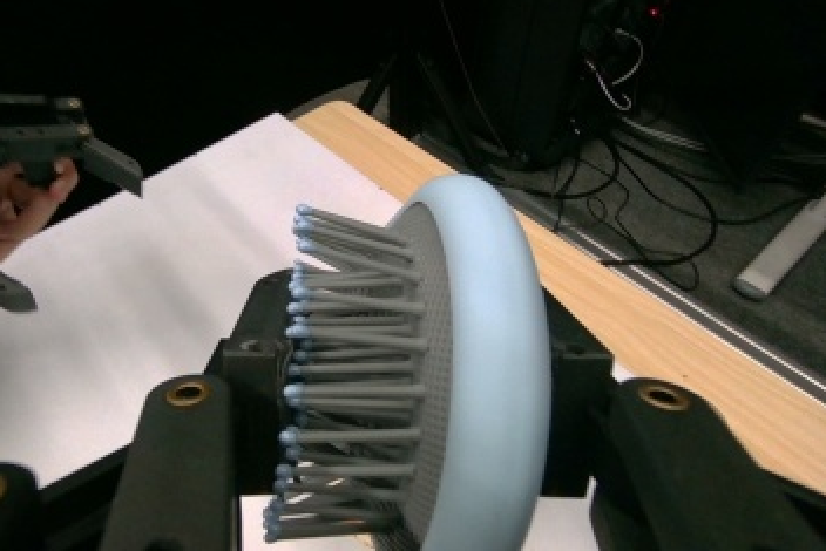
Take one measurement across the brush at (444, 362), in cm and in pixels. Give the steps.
Real span ~ 3.6 cm
Opposite edges: (295, 352), (548, 369)
Span in the image = sqrt((548 - 295)**2 + (369 - 352)**2) = 254 px
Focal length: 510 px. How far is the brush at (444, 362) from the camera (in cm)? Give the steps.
Distance = focal length * real span / span in the image = 510 * 3.6 / 254 = 7.2 cm
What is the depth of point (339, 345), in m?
0.078
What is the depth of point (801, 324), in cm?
117.3
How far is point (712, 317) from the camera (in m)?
1.199
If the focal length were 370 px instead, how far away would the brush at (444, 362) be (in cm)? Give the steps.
Distance = focal length * real span / span in the image = 370 * 3.6 / 254 = 5.2 cm
